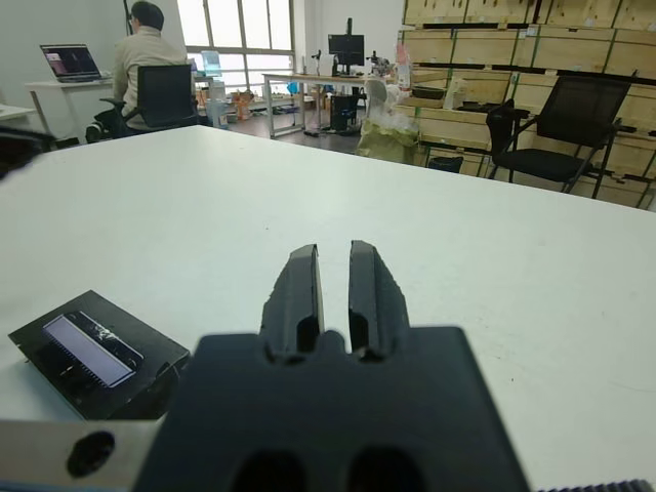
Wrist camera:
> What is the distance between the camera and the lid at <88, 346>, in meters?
0.18 m
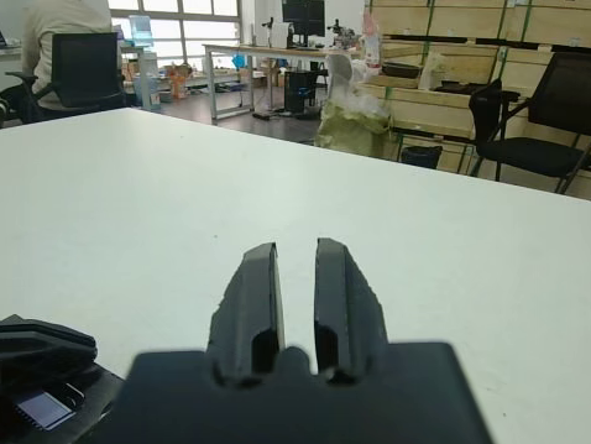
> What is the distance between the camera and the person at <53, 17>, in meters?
1.95 m
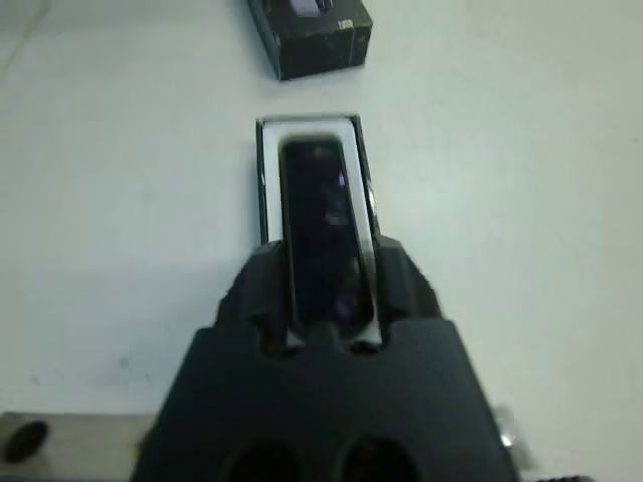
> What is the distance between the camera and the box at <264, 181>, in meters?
0.12 m
